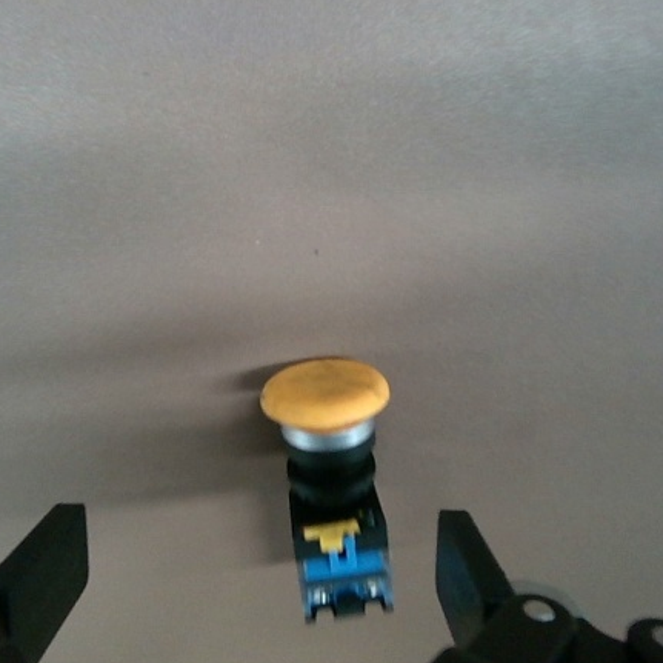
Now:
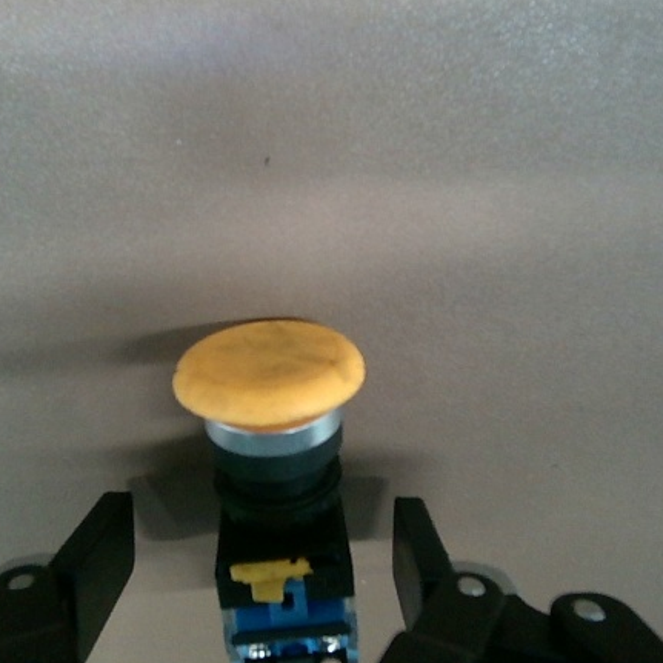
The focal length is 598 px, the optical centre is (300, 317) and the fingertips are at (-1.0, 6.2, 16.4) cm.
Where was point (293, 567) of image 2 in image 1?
[347, 524]
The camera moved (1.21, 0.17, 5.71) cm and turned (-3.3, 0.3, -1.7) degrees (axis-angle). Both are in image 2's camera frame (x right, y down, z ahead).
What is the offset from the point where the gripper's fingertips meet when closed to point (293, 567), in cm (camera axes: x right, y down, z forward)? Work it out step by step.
In image 1: (347, 524)
Lens distortion: small
Without the rotation = (347, 524) rotated by (3.3, -0.3, 1.7) degrees = (337, 487)
Shift in y = 487 - 567 = -80 px
Pixels from centre = 487 - 317 = 170 px
Depth = (focal length * move down - pixels from centre * move ahead) / shift = (598 * 0.17 - 170 * 5.71) / (-80) = (101.66 - 970.7) / (-80) = -869.04 / (-80) = 10.9 cm
Right of the camera = (x - centre x) * depth / focal length = (293 - 300) * 10.9 / 598 = -0.1 cm
Down from the camera = (y - centre y) * depth / focal length = (567 - 317) * 10.9 / 598 = 4.6 cm
Offset = (right, down, depth) - fingertips = (-0.1, 4.6, 10.9) - (-1.0, 6.2, 16.4) = (0.9, -1.6, -5.5) cm
If I closed now, would that point be between the fingertips? no
